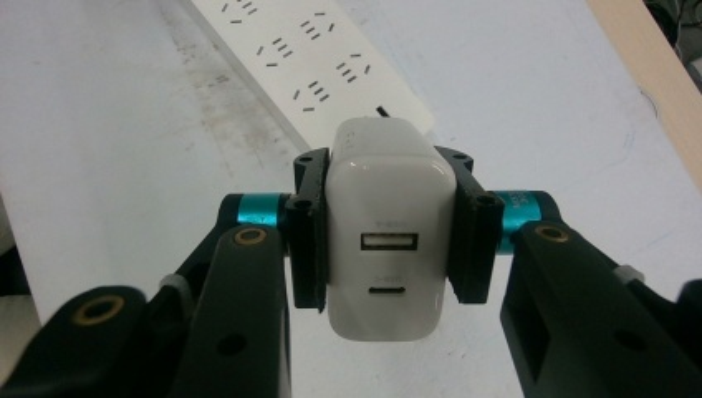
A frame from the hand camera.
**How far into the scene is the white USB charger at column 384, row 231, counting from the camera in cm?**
8.6 cm

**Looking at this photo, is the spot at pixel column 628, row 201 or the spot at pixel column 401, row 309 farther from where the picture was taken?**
the spot at pixel column 628, row 201

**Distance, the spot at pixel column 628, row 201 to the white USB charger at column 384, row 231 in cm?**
31.3 cm

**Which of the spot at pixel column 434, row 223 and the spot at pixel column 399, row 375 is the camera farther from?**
the spot at pixel column 399, row 375

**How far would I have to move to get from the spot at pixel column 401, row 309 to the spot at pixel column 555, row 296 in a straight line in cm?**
4.5 cm

